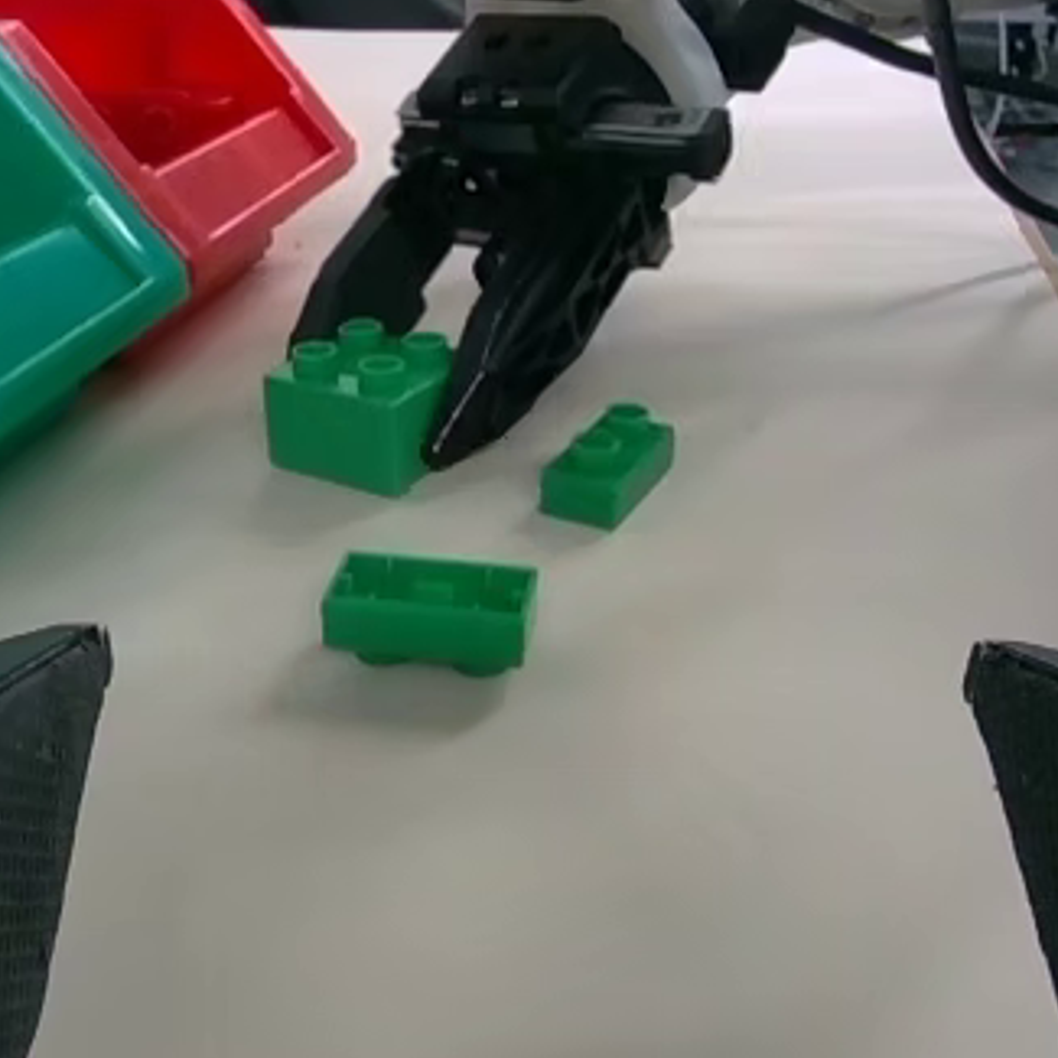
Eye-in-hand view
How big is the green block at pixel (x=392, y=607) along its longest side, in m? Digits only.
0.034
